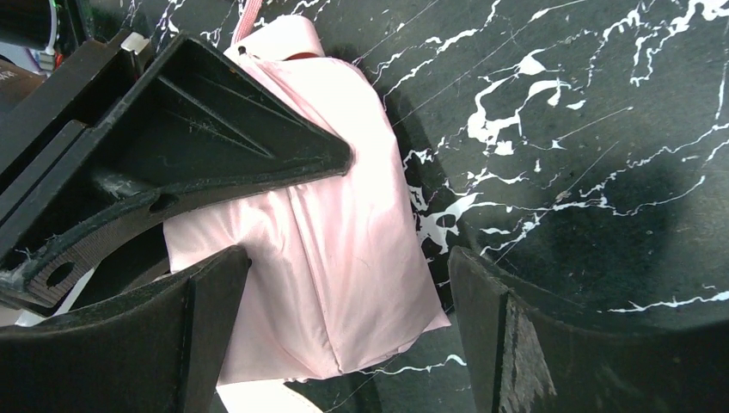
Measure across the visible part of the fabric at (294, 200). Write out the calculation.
Physical size ≈ 9.6 cm
Edges: (166, 238), (401, 170)
Size in pixels = √((401 - 166)² + (238 - 170)²) = 245 px
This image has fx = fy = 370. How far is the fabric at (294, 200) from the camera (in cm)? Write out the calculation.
Depth = focal length × physical size / size in pixels = 370 × 9.6 / 245 = 14.5 cm
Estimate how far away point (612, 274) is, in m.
0.140
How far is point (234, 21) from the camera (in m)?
0.250
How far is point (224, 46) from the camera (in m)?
0.257
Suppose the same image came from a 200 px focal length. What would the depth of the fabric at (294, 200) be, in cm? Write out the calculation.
Depth = focal length × physical size / size in pixels = 200 × 9.6 / 245 = 7.8 cm
